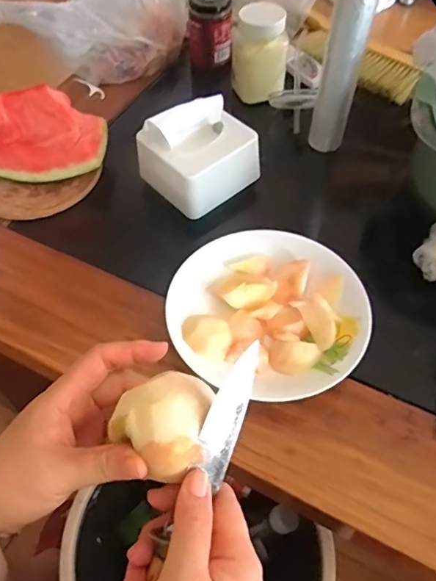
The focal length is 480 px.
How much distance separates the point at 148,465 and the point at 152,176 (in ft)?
1.342

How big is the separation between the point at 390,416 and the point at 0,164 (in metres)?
0.537

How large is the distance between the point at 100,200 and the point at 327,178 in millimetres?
356

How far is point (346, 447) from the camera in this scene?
0.431 m

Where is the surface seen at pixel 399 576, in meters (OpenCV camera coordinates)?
(0.270, 0.425, 0.706)

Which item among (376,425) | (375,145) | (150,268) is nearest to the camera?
(376,425)

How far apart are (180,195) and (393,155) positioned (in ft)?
1.215

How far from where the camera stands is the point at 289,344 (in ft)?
1.507

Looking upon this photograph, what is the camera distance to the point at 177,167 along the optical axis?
54.3cm

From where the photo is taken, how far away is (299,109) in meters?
0.711

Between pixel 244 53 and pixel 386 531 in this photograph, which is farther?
pixel 244 53

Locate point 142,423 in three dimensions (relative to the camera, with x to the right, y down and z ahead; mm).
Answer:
(-41, 72, 256)

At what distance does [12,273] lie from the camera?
21.74 inches

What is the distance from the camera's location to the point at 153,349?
1.000 feet

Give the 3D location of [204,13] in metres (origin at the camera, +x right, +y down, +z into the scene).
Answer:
(-0.021, -0.409, 0.724)

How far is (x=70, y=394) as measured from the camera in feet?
0.926

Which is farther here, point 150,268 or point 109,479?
point 150,268

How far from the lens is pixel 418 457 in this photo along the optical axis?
428 millimetres

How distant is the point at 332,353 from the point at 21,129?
0.446m

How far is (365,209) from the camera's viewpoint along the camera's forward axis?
77.1 centimetres

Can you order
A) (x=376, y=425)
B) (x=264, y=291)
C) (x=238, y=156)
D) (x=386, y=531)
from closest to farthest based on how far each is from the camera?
(x=386, y=531) → (x=376, y=425) → (x=264, y=291) → (x=238, y=156)

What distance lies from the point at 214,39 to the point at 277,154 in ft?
0.659

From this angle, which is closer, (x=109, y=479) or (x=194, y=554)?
(x=194, y=554)
